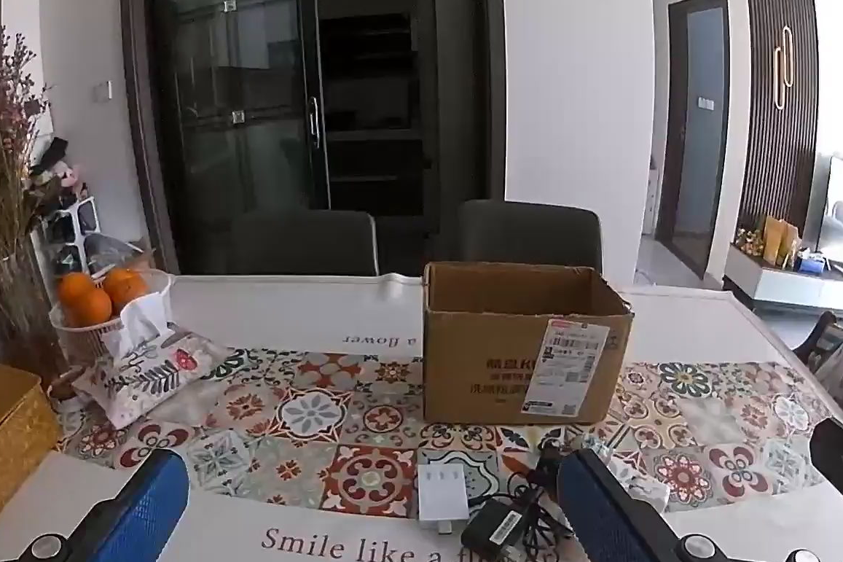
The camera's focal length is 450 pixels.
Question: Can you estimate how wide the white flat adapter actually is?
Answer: roughly 2.0 inches

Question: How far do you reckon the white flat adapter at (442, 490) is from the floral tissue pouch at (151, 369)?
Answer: roughly 16.5 inches

